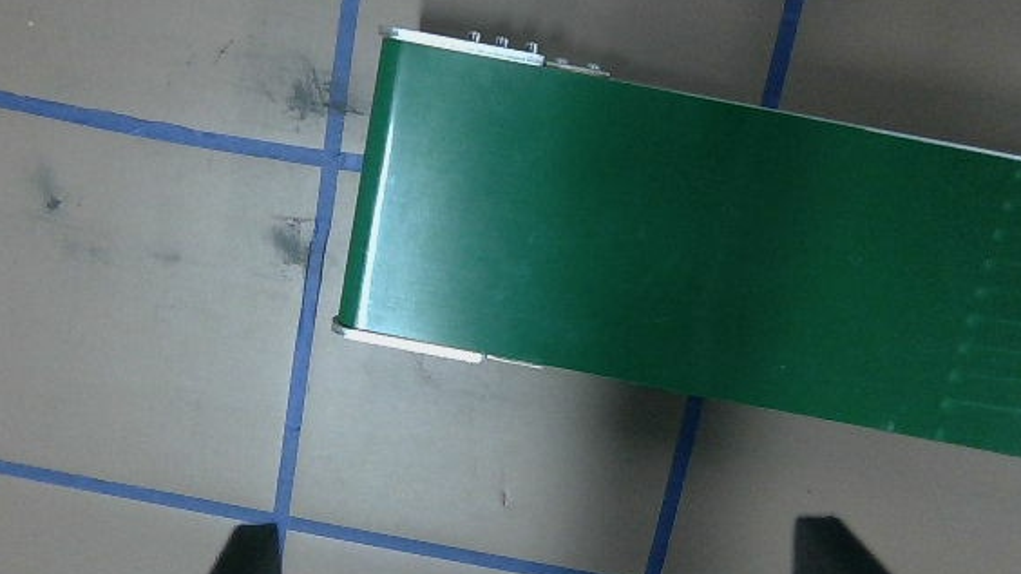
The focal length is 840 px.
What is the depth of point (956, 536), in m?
0.513
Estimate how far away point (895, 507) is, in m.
0.511
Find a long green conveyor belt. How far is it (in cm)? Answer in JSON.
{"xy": [667, 239], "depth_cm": 41.4}
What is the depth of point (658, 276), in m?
0.417
